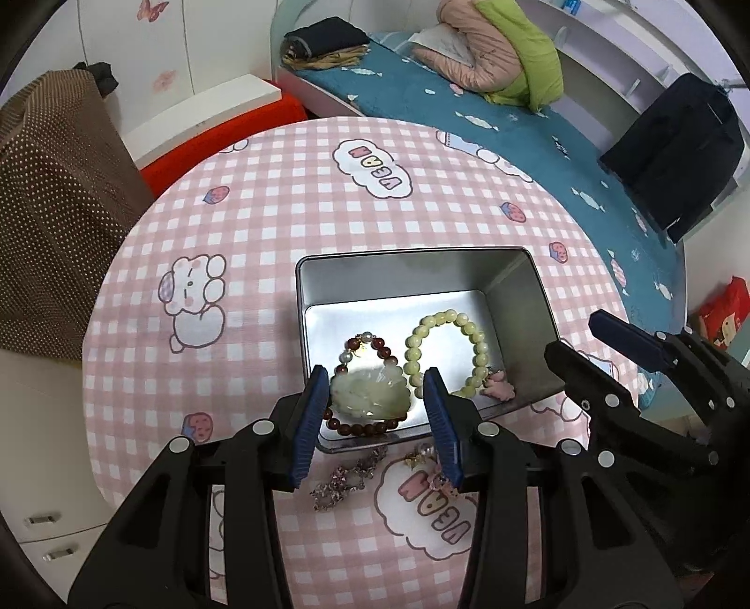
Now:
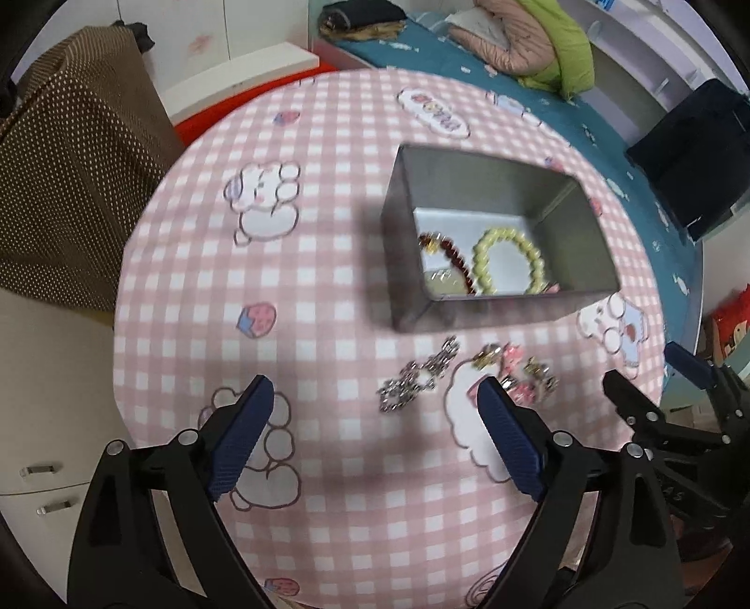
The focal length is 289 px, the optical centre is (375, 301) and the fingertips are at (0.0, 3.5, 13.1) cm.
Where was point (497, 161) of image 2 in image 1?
[423, 253]
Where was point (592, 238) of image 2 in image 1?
[542, 311]
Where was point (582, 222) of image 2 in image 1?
[531, 296]
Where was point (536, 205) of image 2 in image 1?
[483, 278]
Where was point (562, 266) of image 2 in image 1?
[511, 343]
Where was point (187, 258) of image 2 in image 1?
[133, 363]
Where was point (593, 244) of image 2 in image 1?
[543, 318]
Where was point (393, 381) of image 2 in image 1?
[323, 485]
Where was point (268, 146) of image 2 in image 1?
[197, 234]
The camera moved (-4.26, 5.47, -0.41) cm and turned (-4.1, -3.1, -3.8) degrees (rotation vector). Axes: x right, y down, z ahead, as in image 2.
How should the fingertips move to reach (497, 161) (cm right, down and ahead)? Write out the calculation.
Same point in image 1: (423, 253)
Lens distortion: too large to triangulate
Depth ≈ 15.6 cm
Right of the camera ≈ 7.7 cm
Down from the camera ≈ -8.9 cm
Offset = (right, down, depth) - fingertips = (7.7, -8.9, 15.6) - (0.0, 3.5, 13.1) = (7.7, -12.4, 2.5) cm
Between the fingers? no
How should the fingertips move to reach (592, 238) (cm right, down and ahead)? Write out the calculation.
Same point in image 1: (542, 311)
Lens distortion: too large to triangulate
Depth ≈ 16.0 cm
Right of the camera ≈ 15.5 cm
Down from the camera ≈ -4.5 cm
Offset = (right, down, depth) - fingertips = (15.5, -4.5, 16.0) - (0.0, 3.5, 13.1) = (15.5, -8.0, 2.9) cm
Between the fingers? no
